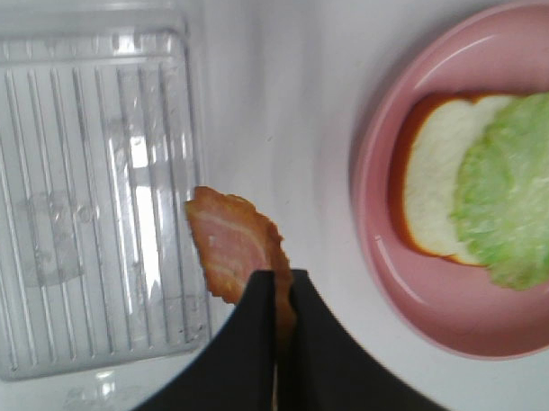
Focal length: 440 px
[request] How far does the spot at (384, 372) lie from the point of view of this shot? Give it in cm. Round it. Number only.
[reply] 7
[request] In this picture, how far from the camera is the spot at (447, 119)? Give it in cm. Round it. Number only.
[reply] 25
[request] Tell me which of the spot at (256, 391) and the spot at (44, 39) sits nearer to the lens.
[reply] spot at (256, 391)
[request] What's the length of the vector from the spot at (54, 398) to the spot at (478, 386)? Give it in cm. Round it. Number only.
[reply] 28
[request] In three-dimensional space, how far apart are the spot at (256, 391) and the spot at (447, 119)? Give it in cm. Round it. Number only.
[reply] 22
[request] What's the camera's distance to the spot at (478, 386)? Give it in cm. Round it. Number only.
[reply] 32
